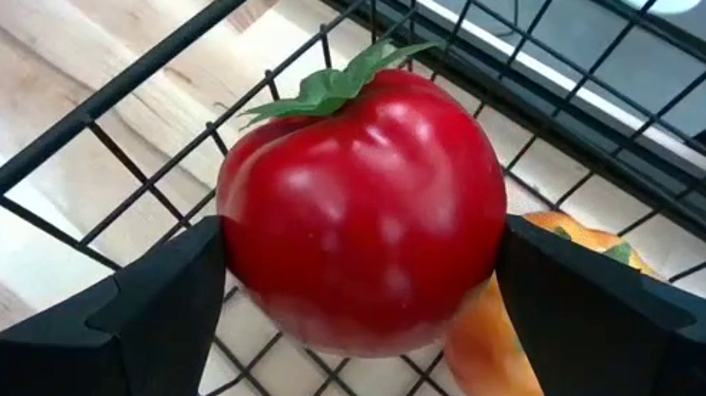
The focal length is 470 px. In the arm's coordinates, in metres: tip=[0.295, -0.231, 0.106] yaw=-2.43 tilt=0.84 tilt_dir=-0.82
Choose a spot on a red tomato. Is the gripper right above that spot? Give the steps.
Red tomato: pixel (363, 188)
Where the gripper would land: (372, 241)
Error right in the picture ≈ -0.002 m
Error up in the picture ≈ 0.002 m
Picture right, in the arm's axes = (cos(yaw), sin(yaw)) = (cos(-2.43), sin(-2.43)) = (-0.757, -0.653)
Picture up, in the arm's axes = (-sin(yaw), cos(yaw)) = (0.653, -0.757)
Move = error right * picture right + error up * picture up = -0.002 * (-0.757, -0.653) + 0.002 * (0.653, -0.757) = (0.003, 0.000) m
Target = tip + move = (0.295, -0.231) + (0.003, 0.000) = (0.298, -0.231) m
Length of the move = sqrt(0.003^2 + 0.000^2) = 0.003 m
Lined up (within 0.02 m)? 0.003 < 0.02, so yes
